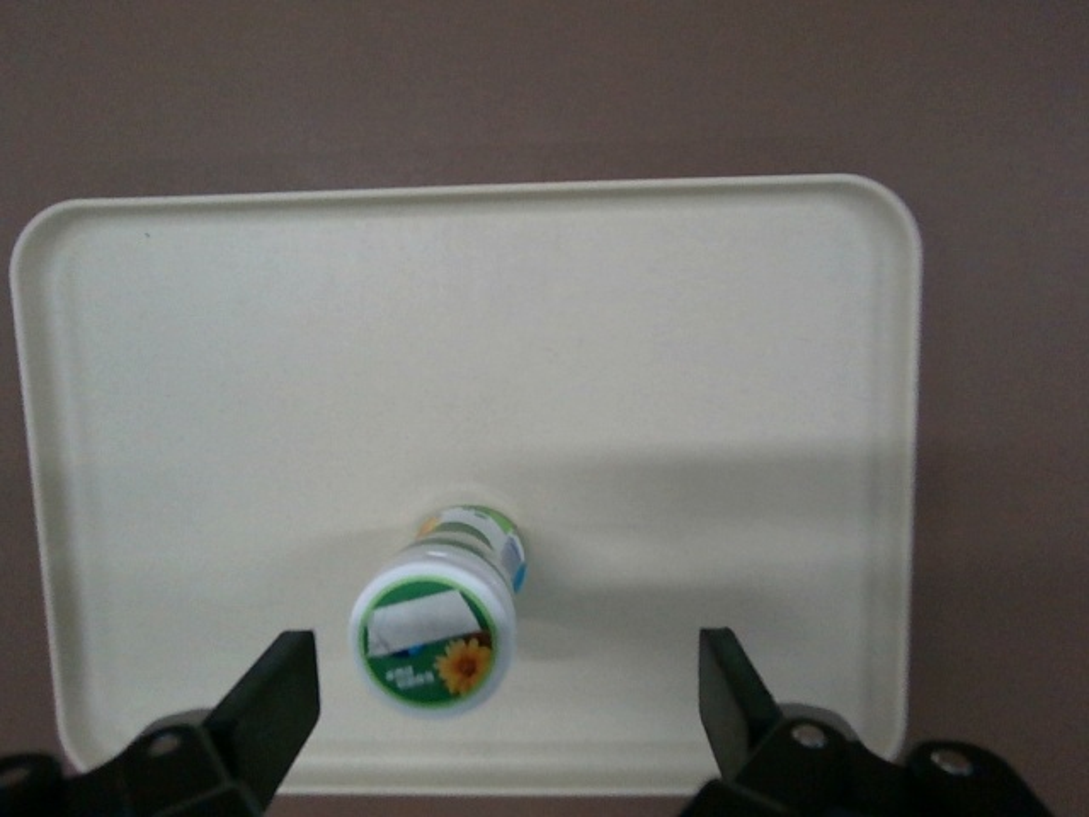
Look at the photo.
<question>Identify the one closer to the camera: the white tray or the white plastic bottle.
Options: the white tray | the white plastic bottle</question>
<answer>the white plastic bottle</answer>
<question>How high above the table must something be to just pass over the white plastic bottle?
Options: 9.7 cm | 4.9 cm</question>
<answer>9.7 cm</answer>
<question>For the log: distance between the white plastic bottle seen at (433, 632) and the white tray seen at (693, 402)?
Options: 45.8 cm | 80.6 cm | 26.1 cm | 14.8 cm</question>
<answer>14.8 cm</answer>
